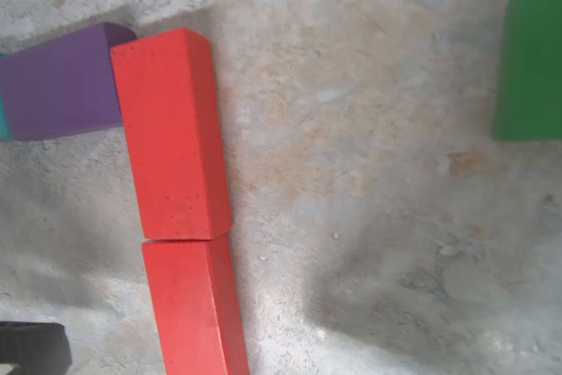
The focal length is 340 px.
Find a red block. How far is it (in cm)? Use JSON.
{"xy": [164, 64], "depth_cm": 10.4}
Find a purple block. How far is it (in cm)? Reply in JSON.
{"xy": [57, 87], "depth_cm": 12.2}
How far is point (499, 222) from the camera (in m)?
0.09
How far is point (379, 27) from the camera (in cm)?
9.5
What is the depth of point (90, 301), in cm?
16.8
